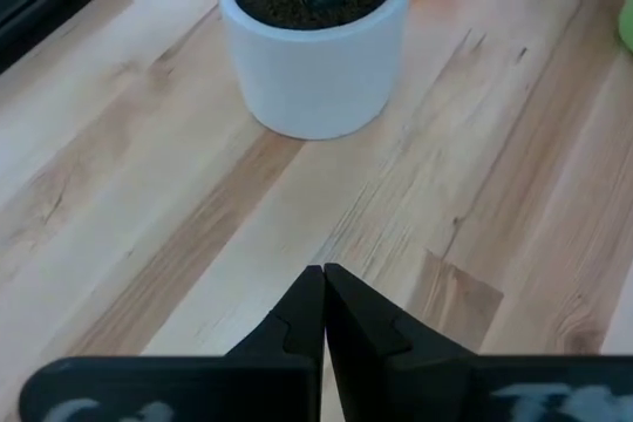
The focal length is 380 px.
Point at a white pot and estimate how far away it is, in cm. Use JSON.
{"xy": [318, 75], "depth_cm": 18.3}
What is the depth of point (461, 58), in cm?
24.7
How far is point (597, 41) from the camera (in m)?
0.243
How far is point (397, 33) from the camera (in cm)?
18.8
